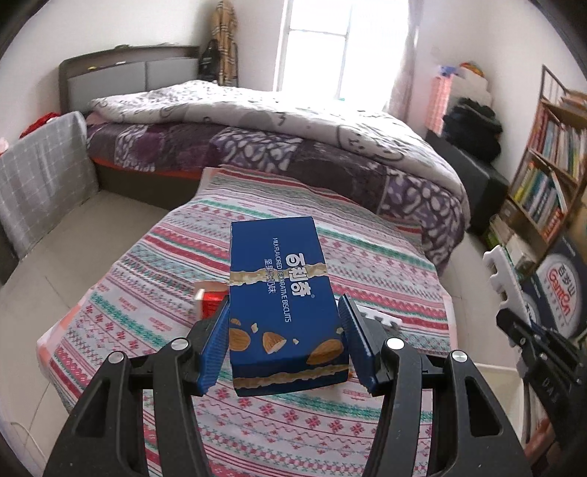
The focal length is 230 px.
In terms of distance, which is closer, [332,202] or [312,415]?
[312,415]

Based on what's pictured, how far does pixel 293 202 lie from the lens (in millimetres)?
532

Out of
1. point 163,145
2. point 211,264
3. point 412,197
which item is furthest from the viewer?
point 163,145

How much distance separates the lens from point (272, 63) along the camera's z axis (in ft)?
6.778

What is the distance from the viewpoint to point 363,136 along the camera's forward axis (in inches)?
24.32

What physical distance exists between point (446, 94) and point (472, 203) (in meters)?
1.160

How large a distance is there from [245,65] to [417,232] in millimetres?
2733

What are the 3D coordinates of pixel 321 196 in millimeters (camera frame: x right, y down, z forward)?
(71, -107, 578)

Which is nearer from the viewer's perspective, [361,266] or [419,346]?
[419,346]

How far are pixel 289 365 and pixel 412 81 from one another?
2673 millimetres

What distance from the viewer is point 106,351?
0.691 ft

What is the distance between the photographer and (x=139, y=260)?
343mm

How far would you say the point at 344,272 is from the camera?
15.58 inches

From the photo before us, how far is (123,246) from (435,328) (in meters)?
1.019

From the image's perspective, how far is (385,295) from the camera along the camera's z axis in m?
0.366

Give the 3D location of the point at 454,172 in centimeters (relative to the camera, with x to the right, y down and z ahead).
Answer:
(57.0, -23.6, 64.0)

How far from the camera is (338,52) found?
185.2 cm

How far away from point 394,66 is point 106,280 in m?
2.770

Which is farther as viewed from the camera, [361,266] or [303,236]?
[361,266]

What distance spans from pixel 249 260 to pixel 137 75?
202.0 cm

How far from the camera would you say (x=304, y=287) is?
0.383ft

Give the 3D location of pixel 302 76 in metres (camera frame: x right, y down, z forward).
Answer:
(0.120, -1.863, 2.152)

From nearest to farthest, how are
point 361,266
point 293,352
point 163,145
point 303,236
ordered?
1. point 293,352
2. point 303,236
3. point 361,266
4. point 163,145
